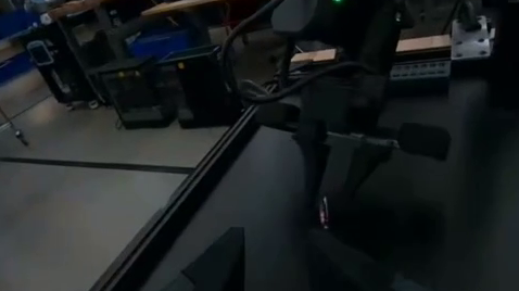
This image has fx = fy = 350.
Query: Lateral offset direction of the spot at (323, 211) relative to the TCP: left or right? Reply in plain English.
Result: From the hand's current position, the spot at (323, 211) is to the right.
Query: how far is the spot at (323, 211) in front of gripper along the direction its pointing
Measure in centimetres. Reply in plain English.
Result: To be level with the spot at (323, 211), the gripper must still advance 24.7 centimeters.
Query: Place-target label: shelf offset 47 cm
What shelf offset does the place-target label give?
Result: The label gives a shelf offset of 47 cm.
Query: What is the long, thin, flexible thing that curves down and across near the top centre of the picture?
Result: A cable
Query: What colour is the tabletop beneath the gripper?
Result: Black
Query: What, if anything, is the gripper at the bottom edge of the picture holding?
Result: Nothing that can be seen
